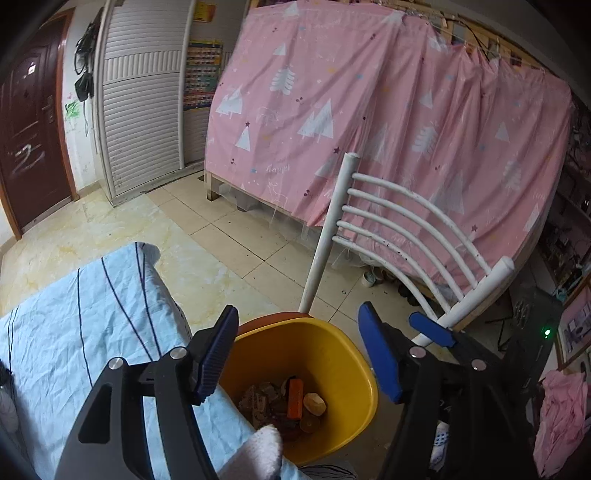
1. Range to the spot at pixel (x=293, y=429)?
0.373 metres.
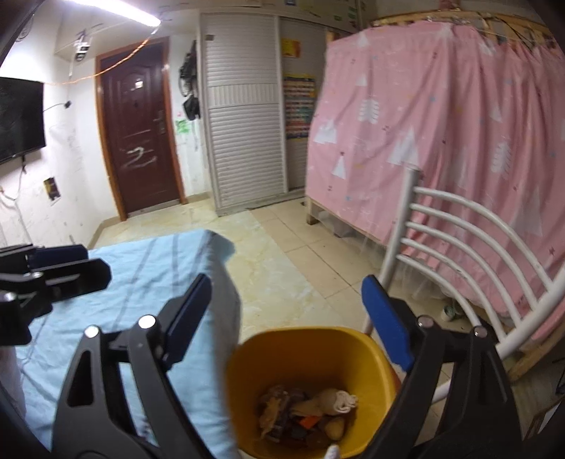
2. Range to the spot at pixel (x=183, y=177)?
2.344 metres.
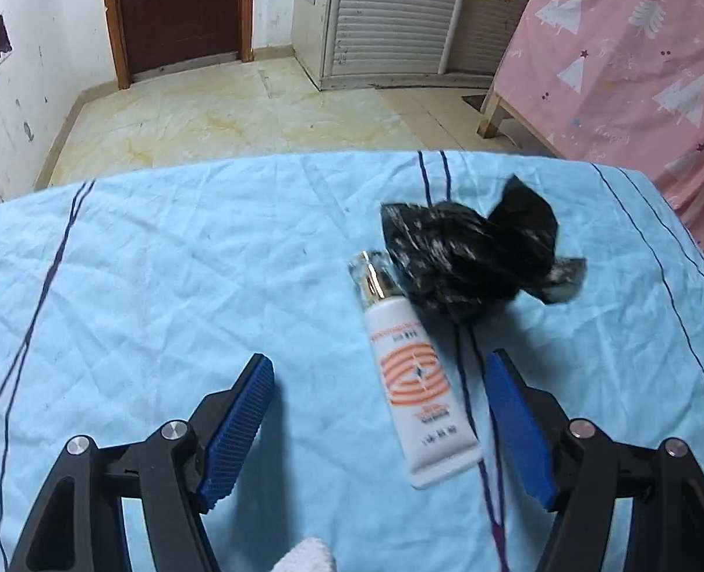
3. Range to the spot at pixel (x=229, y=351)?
0.131 metres.
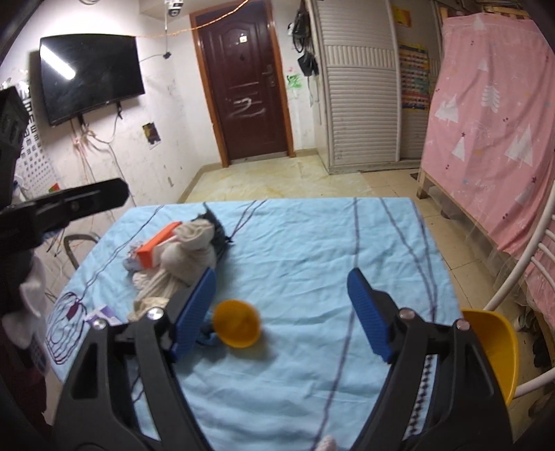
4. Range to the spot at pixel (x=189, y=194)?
2.169 metres.
